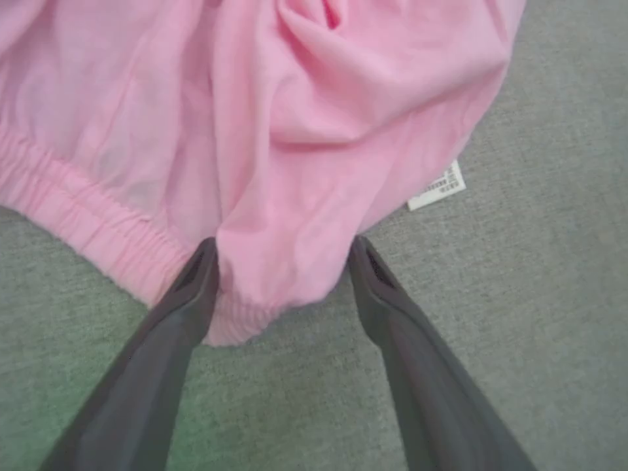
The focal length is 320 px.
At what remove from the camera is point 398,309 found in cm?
8.1

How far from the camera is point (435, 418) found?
61 mm

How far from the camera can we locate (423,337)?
0.245ft

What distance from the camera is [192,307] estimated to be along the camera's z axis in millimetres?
77

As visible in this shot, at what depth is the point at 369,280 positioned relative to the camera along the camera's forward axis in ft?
0.294

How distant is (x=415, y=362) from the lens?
0.230ft
